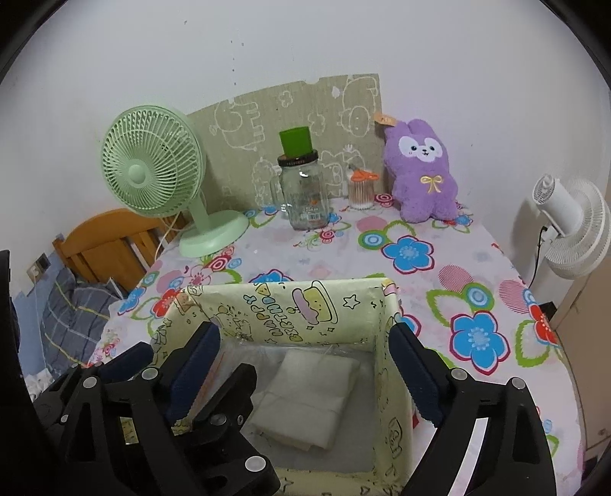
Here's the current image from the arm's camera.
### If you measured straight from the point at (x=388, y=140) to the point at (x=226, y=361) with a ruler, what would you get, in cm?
Just about 47.1cm.

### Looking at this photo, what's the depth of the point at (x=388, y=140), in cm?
About 40.7cm from the camera.

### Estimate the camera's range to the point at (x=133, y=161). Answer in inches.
11.0in from the camera.

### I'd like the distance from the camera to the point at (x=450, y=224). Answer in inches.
Looks like 14.8in.

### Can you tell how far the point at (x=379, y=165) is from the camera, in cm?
It's roughly 48.8cm from the lens.

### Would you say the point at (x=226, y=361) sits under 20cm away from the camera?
No.

